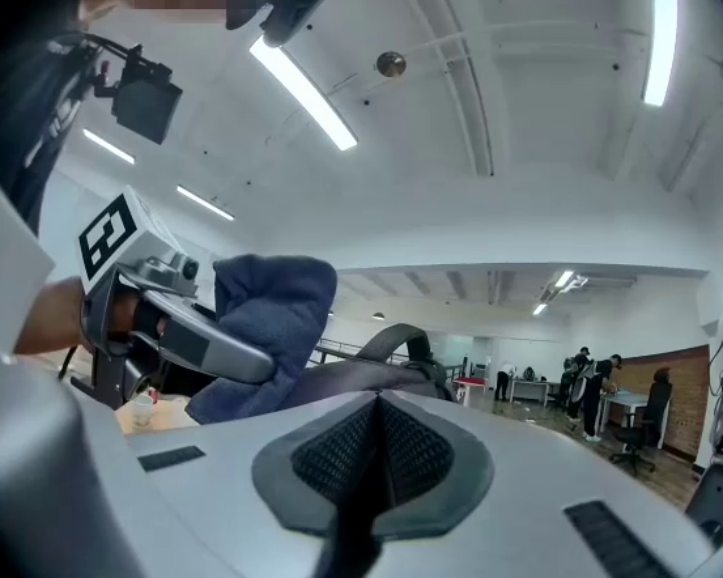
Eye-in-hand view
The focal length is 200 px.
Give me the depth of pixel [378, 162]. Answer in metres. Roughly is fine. Approximately 2.57 metres.
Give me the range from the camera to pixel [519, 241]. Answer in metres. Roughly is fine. Pixel [519, 241] sits about 1.63 metres away.
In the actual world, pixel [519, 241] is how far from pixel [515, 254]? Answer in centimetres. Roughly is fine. It's about 16 centimetres.
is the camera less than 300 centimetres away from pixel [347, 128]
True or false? true
